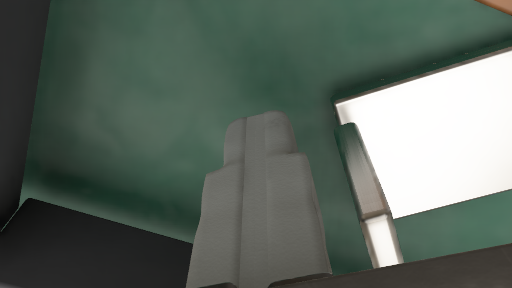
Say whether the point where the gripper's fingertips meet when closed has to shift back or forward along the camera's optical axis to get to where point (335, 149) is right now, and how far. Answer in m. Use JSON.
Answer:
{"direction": "forward", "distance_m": 0.030}

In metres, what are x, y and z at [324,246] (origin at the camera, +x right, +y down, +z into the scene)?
(0.014, 0.020, 0.092)

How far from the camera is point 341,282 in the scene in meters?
0.063

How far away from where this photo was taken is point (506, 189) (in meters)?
0.181

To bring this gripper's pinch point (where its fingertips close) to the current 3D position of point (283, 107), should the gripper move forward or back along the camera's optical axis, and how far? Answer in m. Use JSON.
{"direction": "forward", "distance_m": 0.022}

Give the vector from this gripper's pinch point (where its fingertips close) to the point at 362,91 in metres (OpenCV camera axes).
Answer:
(0.035, -0.017, 0.010)

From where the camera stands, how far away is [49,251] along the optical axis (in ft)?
0.532

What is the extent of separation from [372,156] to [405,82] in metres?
0.031

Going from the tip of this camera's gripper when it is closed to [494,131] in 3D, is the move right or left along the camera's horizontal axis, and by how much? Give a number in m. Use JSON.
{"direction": "right", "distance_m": 0.084}

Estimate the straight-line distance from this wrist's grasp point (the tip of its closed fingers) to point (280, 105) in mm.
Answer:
26

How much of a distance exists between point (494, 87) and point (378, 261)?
0.277ft

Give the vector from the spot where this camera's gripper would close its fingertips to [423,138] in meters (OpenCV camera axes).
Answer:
(0.059, -0.001, 0.017)

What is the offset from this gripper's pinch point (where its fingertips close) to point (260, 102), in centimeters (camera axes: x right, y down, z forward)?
(-0.1, -1.4, 2.1)

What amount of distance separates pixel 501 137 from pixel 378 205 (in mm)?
87

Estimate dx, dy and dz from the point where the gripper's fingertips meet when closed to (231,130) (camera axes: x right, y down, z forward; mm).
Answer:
(-10, -3, -11)

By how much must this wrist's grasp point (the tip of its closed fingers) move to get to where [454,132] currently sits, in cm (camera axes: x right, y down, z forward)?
(7.0, -0.3, 1.6)

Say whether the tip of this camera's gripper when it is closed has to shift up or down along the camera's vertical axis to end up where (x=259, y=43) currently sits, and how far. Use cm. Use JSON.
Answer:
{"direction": "up", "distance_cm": 3.4}

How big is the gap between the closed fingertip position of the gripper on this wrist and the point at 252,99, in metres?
0.026

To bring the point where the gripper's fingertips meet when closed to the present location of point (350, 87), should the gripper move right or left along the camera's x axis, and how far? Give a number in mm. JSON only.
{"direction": "right", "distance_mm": 32}

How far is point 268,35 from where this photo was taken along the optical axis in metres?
0.162
